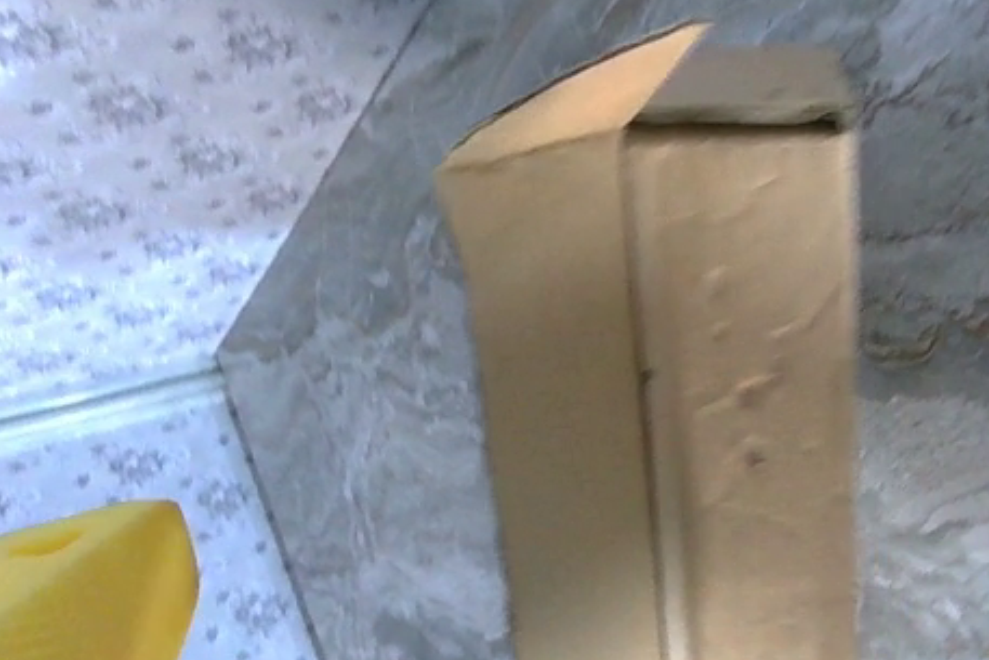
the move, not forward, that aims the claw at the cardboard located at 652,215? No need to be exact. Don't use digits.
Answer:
One centimetre to the right, one centimetre up
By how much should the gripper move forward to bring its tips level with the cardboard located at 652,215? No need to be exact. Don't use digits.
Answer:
Six centimetres
